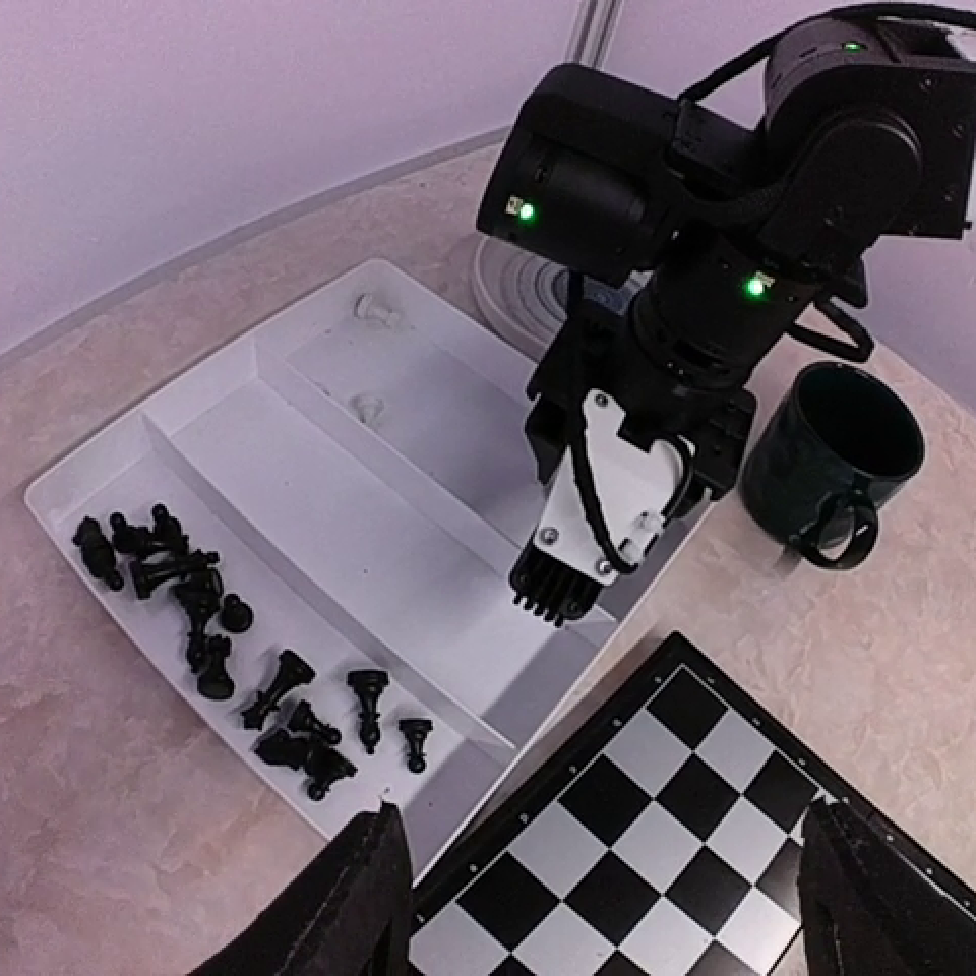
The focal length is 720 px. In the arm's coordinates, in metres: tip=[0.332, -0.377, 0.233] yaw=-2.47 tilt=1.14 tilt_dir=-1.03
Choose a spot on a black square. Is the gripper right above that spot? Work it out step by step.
Black square: pixel (507, 899)
Going straight down, the gripper lands at: (468, 922)
Error right in the picture ≈ 0.015 m
Error up in the picture ≈ 0.011 m
Picture right, in the arm's axes = (cos(yaw), sin(yaw)) = (cos(-2.47), sin(-2.47)) = (-0.783, -0.622)
Picture up, in the arm's axes = (-sin(yaw), cos(yaw)) = (0.622, -0.783)
Move = error right × picture right + error up × picture up = 0.015 × (-0.783, -0.622) + 0.011 × (0.622, -0.783) = (-0.005, -0.018) m
Target = tip + move = (0.332, -0.377) + (-0.005, -0.018) = (0.327, -0.395) m
Length of the move = √((-0.005)² + (-0.018)²) = 0.019 m
Lined up (within 0.02 m)? 0.019 < 0.02, so yes
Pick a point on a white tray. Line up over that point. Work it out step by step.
White tray: pixel (340, 452)
Going straight down, the gripper lands at: (468, 922)
Error right in the picture ≈ -0.090 m
Error up in the picture ≈ 0.236 m
Picture right, in the arm's axes = (cos(yaw), sin(yaw)) = (cos(-2.47), sin(-2.47)) = (-0.783, -0.622)
Picture up, in the arm's axes = (-sin(yaw), cos(yaw)) = (0.622, -0.783)
Move = error right × picture right + error up × picture up = -0.090 × (-0.783, -0.622) + 0.236 × (0.622, -0.783) = (0.217, -0.129) m
Target = tip + move = (0.332, -0.377) + (0.217, -0.129) = (0.549, -0.506) m
Length of the move = √(0.217² + (-0.129)²) = 0.252 m
Already lined up (within 0.02 m)? 0.252 ≥ 0.02, so no
